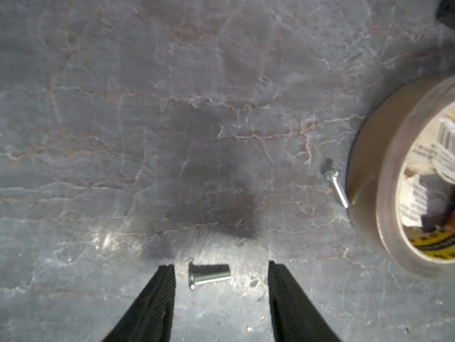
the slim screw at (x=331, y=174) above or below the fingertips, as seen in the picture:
Above
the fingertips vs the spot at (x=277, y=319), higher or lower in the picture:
Higher
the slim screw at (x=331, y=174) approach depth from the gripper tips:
29 mm
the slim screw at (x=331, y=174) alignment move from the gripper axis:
Right: 58 mm, up: 35 mm
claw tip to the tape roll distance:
103 mm
